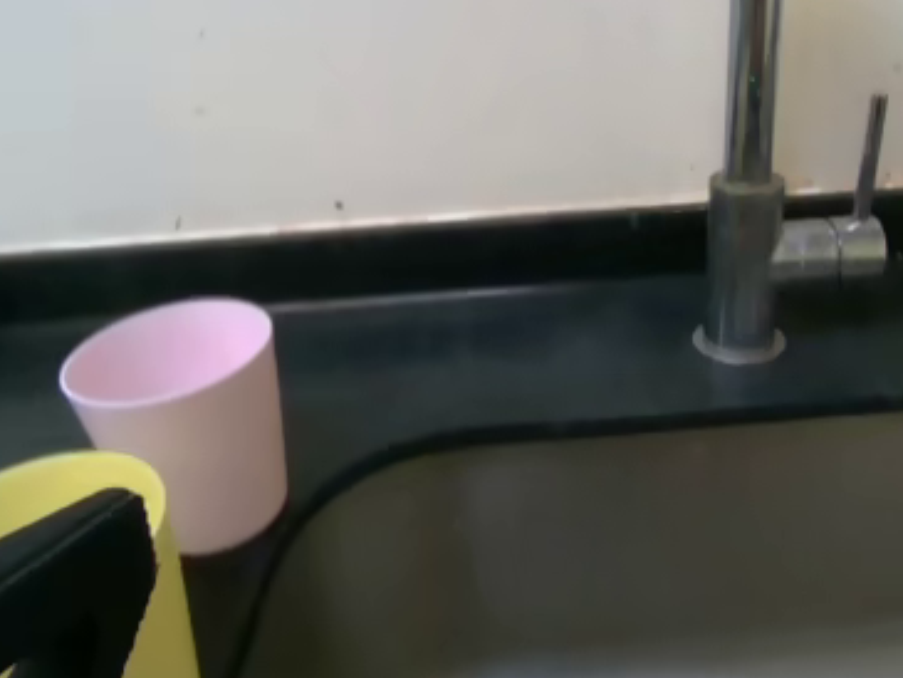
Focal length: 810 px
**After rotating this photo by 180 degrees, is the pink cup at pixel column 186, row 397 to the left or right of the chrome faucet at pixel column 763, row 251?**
Right.

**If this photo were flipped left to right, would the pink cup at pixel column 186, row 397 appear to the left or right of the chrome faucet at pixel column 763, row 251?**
Right.

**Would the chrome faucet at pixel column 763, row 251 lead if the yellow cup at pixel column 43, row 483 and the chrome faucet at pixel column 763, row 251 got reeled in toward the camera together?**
No.

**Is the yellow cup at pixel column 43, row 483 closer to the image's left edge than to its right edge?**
Yes.

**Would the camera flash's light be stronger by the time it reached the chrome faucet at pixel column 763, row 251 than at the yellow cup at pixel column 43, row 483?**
No.

